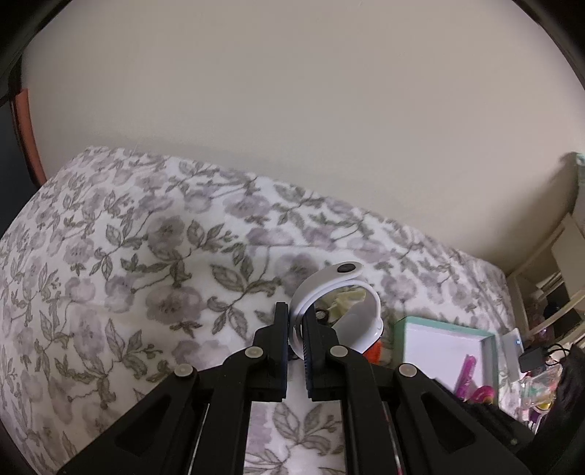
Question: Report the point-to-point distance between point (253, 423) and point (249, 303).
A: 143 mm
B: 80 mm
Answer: A

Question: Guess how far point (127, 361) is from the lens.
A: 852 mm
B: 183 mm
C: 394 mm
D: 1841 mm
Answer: B

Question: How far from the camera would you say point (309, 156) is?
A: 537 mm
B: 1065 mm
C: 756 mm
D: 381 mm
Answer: D

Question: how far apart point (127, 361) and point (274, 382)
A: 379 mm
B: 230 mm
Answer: B

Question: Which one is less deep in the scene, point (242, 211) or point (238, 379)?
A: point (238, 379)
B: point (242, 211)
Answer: A

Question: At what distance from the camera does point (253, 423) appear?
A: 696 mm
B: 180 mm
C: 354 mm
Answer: B

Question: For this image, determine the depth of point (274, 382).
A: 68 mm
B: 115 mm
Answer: A

